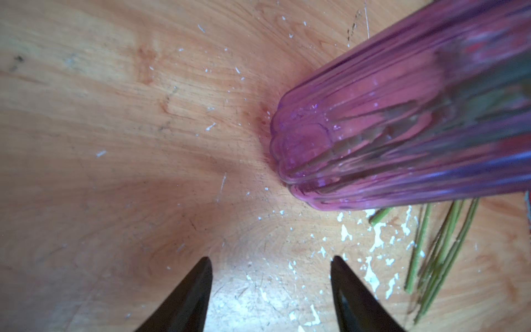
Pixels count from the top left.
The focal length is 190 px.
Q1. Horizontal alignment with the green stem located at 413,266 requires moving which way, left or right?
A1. My answer: right.

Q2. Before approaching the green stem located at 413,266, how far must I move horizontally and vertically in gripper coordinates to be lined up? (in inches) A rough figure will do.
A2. It's 7 inches to the right and 5 inches down in the gripper's frame.

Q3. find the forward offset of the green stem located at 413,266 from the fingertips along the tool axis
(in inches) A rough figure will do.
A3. 3 inches along the approach axis.

